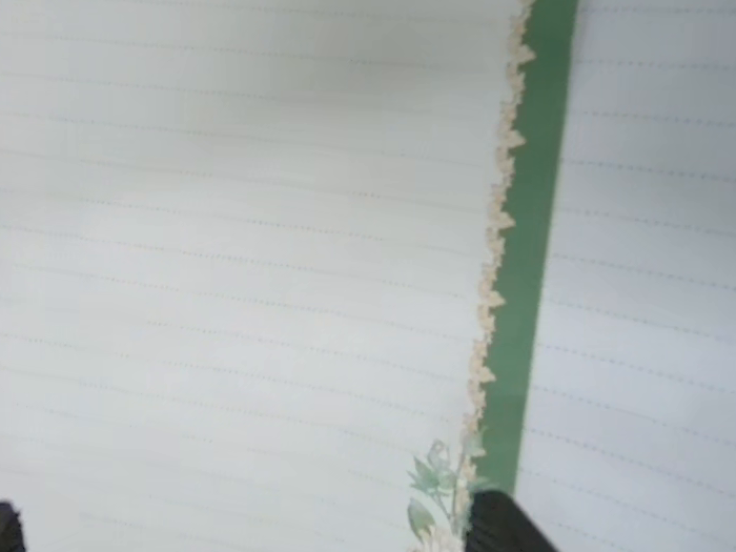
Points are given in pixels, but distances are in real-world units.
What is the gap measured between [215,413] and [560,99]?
0.344 ft

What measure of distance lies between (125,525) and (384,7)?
140mm

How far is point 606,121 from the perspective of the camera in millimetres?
144

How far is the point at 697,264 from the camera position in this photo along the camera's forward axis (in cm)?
14.7

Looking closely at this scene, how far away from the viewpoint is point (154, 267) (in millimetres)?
167

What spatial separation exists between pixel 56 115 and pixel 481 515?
12.0 centimetres

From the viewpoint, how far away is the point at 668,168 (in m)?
0.143

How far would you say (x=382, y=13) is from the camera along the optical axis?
14.3cm

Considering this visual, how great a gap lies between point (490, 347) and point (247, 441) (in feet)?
0.205

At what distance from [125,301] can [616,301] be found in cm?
10.9

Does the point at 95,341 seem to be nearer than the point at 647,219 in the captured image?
No

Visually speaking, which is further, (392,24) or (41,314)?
(41,314)

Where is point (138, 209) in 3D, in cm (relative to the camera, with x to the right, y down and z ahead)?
(-5.5, -1.5, 16.2)

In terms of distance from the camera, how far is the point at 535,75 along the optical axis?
0.471 ft

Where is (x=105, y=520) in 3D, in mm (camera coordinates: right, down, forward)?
(-71, 59, 192)

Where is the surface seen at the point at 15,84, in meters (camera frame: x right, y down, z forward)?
(-0.084, -0.042, 0.153)

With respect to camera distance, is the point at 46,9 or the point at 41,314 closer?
the point at 46,9

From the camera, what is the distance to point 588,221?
15.1 centimetres

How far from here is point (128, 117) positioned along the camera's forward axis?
155mm

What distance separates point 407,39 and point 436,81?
0.010 m

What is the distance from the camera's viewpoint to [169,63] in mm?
150
